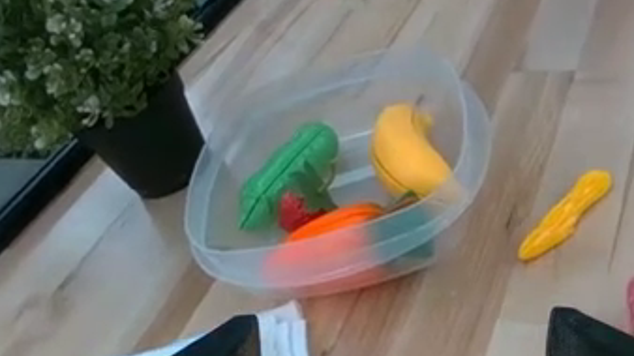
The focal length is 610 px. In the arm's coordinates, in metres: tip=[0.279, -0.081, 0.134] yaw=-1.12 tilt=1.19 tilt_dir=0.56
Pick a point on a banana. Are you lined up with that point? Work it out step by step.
Banana: pixel (409, 167)
Spot straight below the gripper: below the picture
Error right in the picture ≈ -0.005 m
Error up in the picture ≈ 0.205 m
Picture right, in the arm's axes = (cos(yaw), sin(yaw)) = (cos(-1.12), sin(-1.12)) = (0.436, -0.900)
Picture up, in the arm's axes = (-sin(yaw), cos(yaw)) = (0.900, 0.436)
Move = error right × picture right + error up × picture up = -0.005 × (0.436, -0.900) + 0.205 × (0.900, 0.436) = (0.182, 0.094) m
Target = tip + move = (0.279, -0.081) + (0.182, 0.094) = (0.461, 0.013) m
Distance to move = √(0.182² + 0.094²) = 0.205 m
Lined up (within 0.02 m)? 0.205 ≥ 0.02, so no
